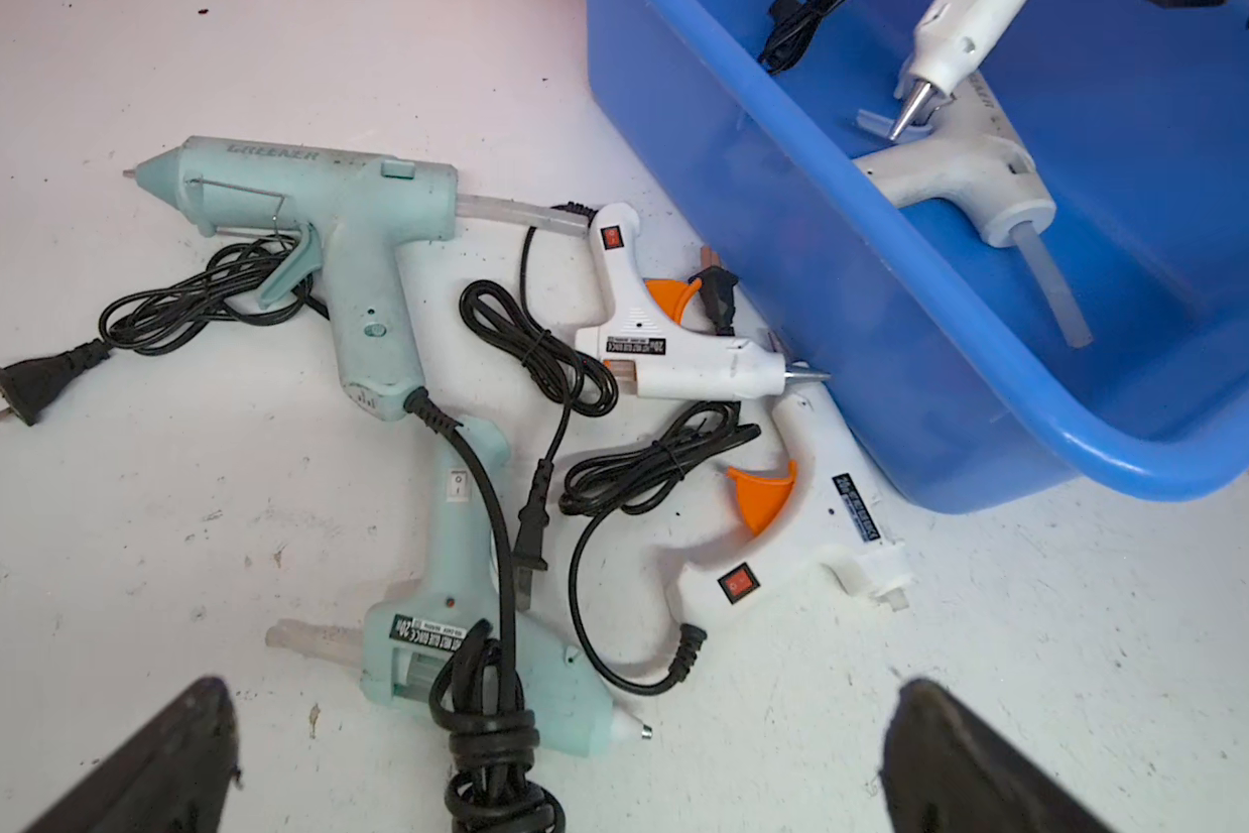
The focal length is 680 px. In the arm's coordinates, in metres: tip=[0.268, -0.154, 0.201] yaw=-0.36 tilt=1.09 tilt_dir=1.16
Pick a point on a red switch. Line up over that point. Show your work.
Red switch: pixel (739, 584)
Spot straight below the gripper: (511, 789)
Offset right in the image ≈ 0.091 m
Offset up in the image ≈ 0.067 m
Image right, in the arm's axes = (cos(yaw), sin(yaw)) = (cos(-0.36), sin(-0.36)) = (0.936, -0.352)
Image up, in the arm's axes = (-sin(yaw), cos(yaw)) = (0.352, 0.936)
Move = offset right · image right + offset up · image up = 0.091 · (0.936, -0.352) + 0.067 · (0.352, 0.936) = (0.109, 0.031) m
Goal = tip + move = (0.268, -0.154) + (0.109, 0.031) = (0.377, -0.123) m
Distance to move = √(0.109² + 0.031²) = 0.113 m
Lined up before moving (within 0.02 m)? 0.113 ≥ 0.02, so no
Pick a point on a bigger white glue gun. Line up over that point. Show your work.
Bigger white glue gun: pixel (947, 180)
Spot straight below the gripper: (511, 789)
Offset right in the image ≈ 0.243 m
Offset up in the image ≈ 0.284 m
Image right, in the arm's axes = (cos(yaw), sin(yaw)) = (cos(-0.36), sin(-0.36)) = (0.936, -0.352)
Image up, in the arm's axes = (-sin(yaw), cos(yaw)) = (0.352, 0.936)
Move = offset right · image right + offset up · image up = 0.243 · (0.936, -0.352) + 0.284 · (0.352, 0.936) = (0.327, 0.180) m
Goal = tip + move = (0.268, -0.154) + (0.327, 0.180) = (0.595, 0.026) m
Distance to move = √(0.327² + 0.180²) = 0.373 m
Lined up before moving (within 0.02 m)? 0.373 ≥ 0.02, so no
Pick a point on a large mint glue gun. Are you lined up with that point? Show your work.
Large mint glue gun: pixel (322, 211)
Spot straight below the gripper: (511, 789)
Offset right in the image ≈ -0.103 m
Offset up in the image ≈ 0.224 m
Image right, in the arm's axes = (cos(yaw), sin(yaw)) = (cos(-0.36), sin(-0.36)) = (0.936, -0.352)
Image up, in the arm's axes = (-sin(yaw), cos(yaw)) = (0.352, 0.936)
Move = offset right · image right + offset up · image up = -0.103 · (0.936, -0.352) + 0.224 · (0.352, 0.936) = (-0.018, 0.246) m
Goal = tip + move = (0.268, -0.154) + (-0.018, 0.246) = (0.250, 0.092) m
Distance to move = √((-0.018)² + 0.246²) = 0.247 m
Lined up (within 0.02 m)? 0.247 ≥ 0.02, so no
